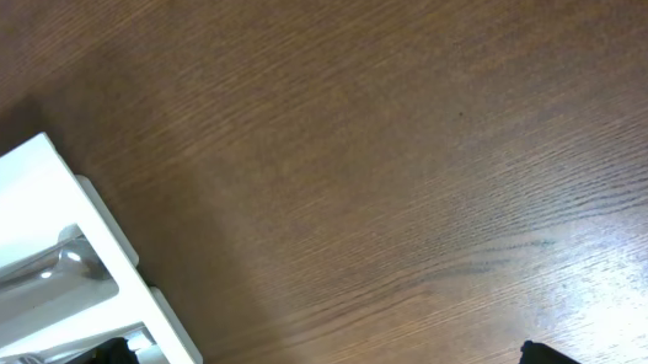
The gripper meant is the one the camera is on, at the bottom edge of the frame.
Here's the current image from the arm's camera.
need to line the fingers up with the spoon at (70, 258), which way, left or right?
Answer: left
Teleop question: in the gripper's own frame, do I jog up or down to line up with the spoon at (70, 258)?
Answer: down
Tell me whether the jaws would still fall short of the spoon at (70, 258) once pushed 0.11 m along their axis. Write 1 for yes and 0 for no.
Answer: 1
